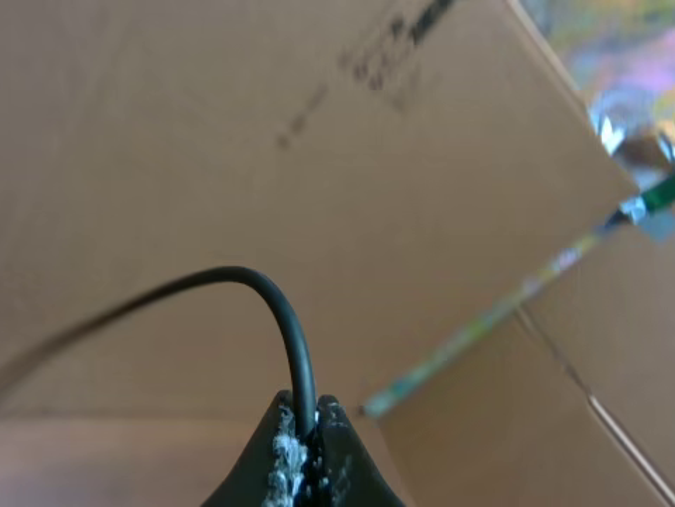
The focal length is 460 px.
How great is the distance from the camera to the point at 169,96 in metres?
0.38

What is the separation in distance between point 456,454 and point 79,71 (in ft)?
3.18

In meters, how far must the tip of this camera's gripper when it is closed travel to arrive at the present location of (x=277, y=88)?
0.38

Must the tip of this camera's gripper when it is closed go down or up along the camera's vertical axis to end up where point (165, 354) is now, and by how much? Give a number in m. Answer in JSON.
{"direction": "down", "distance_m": 0.109}

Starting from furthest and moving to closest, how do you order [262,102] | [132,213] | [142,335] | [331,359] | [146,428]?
[331,359]
[146,428]
[142,335]
[132,213]
[262,102]

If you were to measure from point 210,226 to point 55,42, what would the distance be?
22.9 cm

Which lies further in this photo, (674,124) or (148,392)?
(674,124)

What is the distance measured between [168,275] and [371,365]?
51.6cm

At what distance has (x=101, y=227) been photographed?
1.475 feet

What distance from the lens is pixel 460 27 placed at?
44.9cm

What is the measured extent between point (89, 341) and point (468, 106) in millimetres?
538

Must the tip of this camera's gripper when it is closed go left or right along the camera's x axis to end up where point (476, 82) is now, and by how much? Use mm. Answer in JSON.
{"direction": "right", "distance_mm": 156}

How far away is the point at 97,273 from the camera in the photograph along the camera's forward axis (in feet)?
1.60

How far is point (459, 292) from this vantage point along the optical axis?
84.5 cm

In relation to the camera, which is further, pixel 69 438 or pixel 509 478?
pixel 509 478

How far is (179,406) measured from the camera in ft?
2.45

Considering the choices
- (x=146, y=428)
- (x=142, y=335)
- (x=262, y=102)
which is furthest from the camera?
(x=146, y=428)

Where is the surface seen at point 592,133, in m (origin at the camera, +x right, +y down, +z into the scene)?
(0.353, -0.167, 0.649)

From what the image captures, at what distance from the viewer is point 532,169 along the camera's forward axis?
655mm

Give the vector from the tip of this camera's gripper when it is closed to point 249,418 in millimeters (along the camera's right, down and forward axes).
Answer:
(-164, 284, 774)

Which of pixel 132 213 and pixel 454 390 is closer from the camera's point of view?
pixel 132 213

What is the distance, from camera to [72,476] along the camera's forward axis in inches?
23.16

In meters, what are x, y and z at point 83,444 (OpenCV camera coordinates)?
(-0.362, 0.271, 0.627)

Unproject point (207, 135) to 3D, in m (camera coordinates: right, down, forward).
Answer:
(-0.123, -0.111, 0.426)

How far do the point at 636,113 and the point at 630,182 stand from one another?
188 millimetres

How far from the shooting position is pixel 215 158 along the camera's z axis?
1.467ft

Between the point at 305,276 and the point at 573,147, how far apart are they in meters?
0.42
